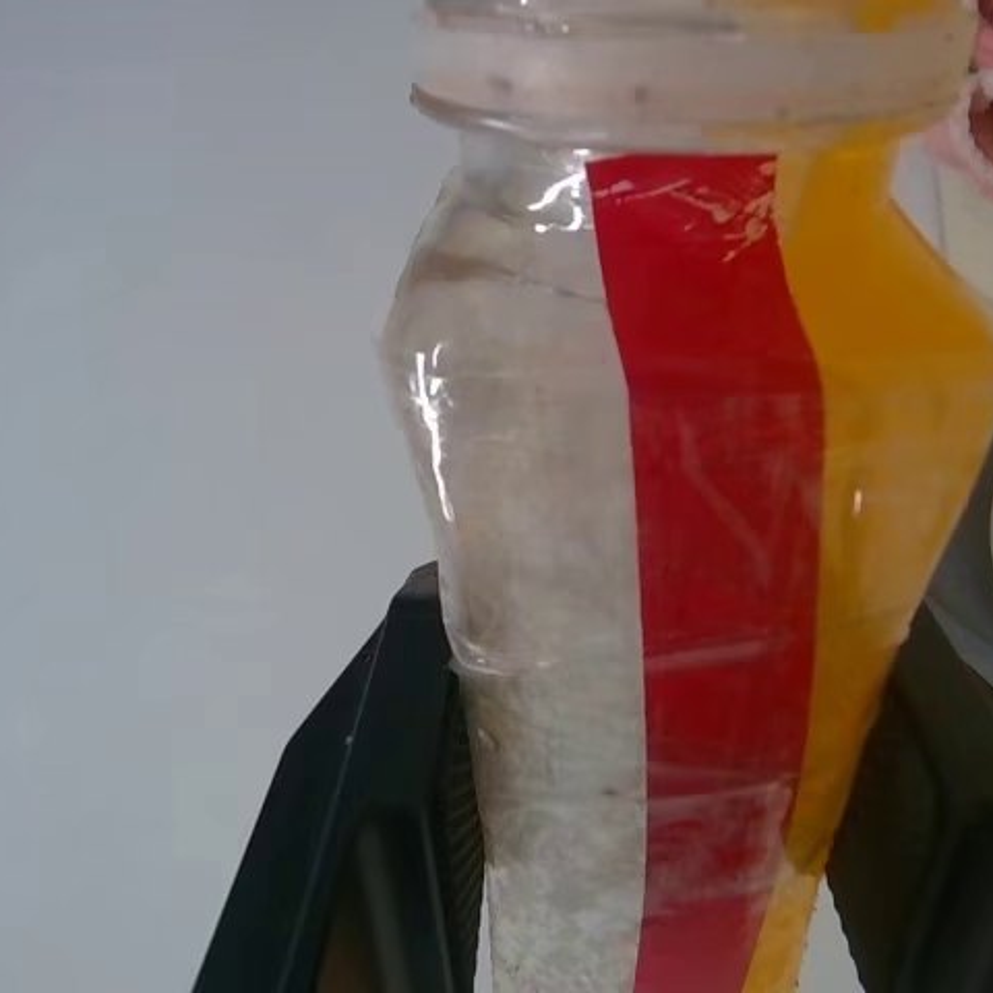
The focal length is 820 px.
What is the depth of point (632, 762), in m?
0.07
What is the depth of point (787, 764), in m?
0.07
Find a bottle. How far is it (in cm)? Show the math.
Pixel: (648, 594)
Edges: (425, 496), (967, 496)
Apparent size = 967 − 425 = 542 px
Physical size ≈ 4.1 cm
Depth = focal length × physical size ÷ apparent size = 820 × 4.1 ÷ 542 = 6.2 cm
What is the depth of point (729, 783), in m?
0.07
